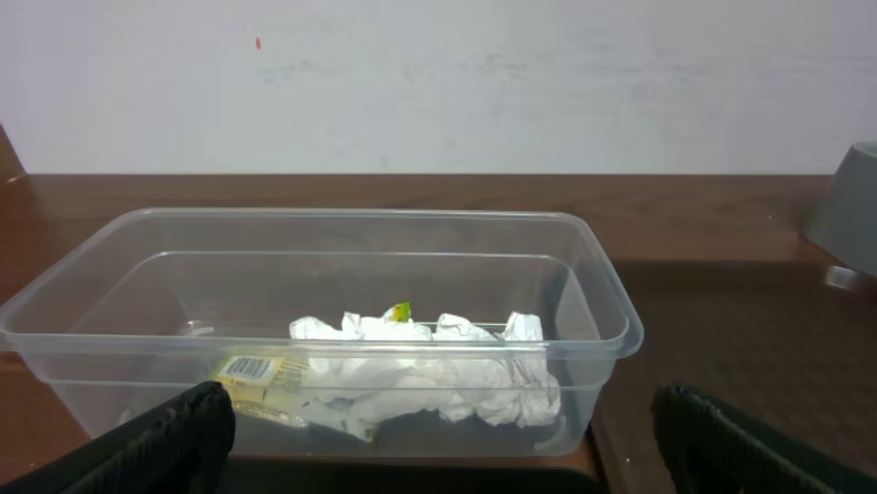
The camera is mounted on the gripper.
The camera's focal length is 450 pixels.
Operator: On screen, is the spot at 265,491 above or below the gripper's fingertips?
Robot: Below.
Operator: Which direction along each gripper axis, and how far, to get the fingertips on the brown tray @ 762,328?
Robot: Right by 10.1in; down by 5.6in; forward by 8.6in.
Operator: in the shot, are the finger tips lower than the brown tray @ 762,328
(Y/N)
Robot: Y.
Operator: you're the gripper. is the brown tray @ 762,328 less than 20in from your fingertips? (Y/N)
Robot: Y.
